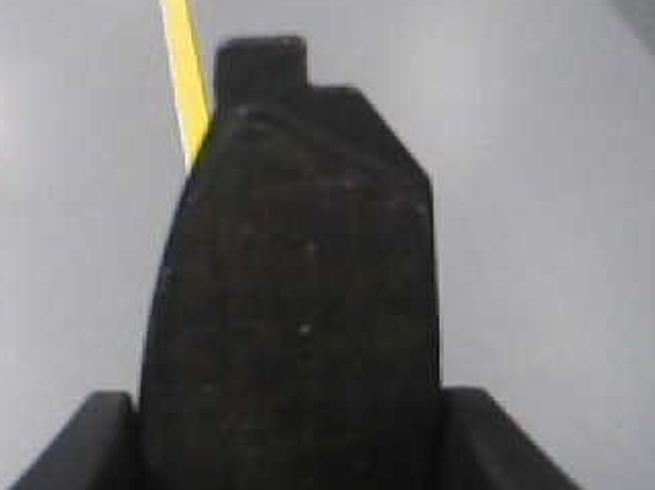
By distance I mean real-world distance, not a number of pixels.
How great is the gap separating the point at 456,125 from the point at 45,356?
2.935 ft

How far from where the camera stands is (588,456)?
1359 millimetres

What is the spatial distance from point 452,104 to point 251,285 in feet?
6.05

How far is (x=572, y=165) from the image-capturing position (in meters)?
1.83

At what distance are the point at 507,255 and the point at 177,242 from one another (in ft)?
5.01

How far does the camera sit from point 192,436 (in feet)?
0.50

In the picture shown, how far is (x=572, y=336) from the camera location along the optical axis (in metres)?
1.52

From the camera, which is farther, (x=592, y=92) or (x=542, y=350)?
(x=592, y=92)

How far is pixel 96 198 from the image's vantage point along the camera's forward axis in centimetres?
169.0

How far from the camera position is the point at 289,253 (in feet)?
0.49

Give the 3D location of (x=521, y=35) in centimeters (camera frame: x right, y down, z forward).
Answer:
(41.8, -45.2, 216.7)

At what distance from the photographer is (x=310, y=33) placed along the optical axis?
2.08 metres

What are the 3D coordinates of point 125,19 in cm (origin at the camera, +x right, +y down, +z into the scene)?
(-43.6, -48.7, 213.8)

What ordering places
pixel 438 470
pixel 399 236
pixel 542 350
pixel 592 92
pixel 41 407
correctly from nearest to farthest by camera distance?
pixel 399 236, pixel 438 470, pixel 41 407, pixel 542 350, pixel 592 92

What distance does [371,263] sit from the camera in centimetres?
14.2

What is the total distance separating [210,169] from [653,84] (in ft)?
6.73

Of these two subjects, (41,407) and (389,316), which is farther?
(41,407)

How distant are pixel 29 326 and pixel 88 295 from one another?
0.325ft

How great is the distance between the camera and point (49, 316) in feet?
4.87

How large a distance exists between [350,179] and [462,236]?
5.083 feet

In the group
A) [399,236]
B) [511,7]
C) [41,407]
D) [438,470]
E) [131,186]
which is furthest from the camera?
[511,7]

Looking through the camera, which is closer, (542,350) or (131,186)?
(542,350)

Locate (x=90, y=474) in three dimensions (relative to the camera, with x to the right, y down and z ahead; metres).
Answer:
(-0.022, 0.022, 0.096)
